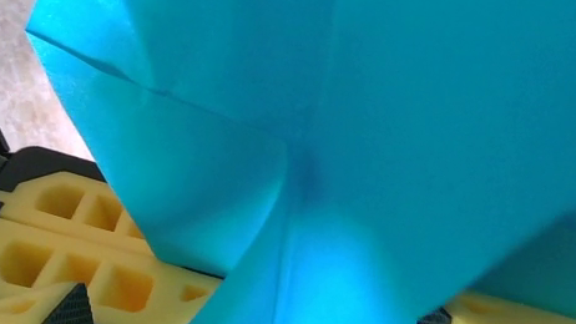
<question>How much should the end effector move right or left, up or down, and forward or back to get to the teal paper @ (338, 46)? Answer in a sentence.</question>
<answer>Seen from the gripper's frame, the fingertips reach the teal paper @ (338, 46) by moving 13 mm right, 51 mm up and 2 mm forward.</answer>
